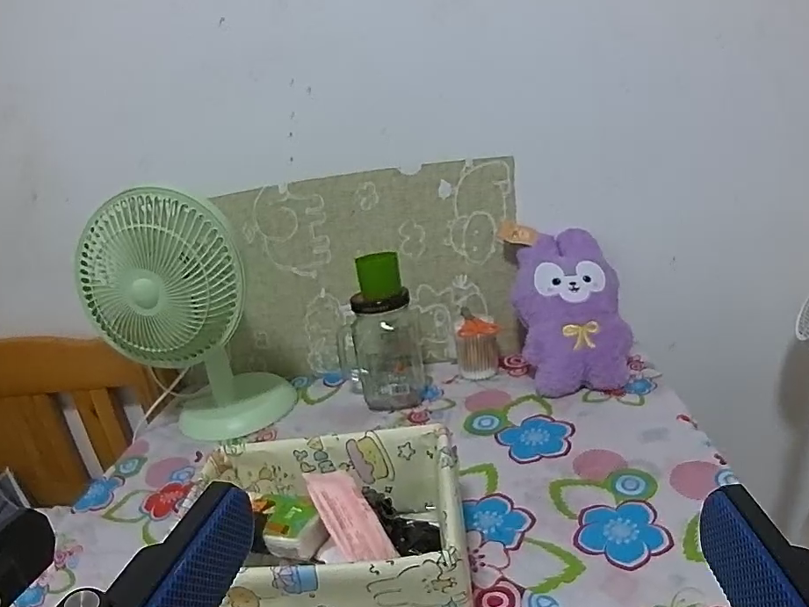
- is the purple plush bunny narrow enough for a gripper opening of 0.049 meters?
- No
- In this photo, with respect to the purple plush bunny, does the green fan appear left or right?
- Left
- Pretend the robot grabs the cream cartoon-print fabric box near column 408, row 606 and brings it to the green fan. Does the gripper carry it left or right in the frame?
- Left
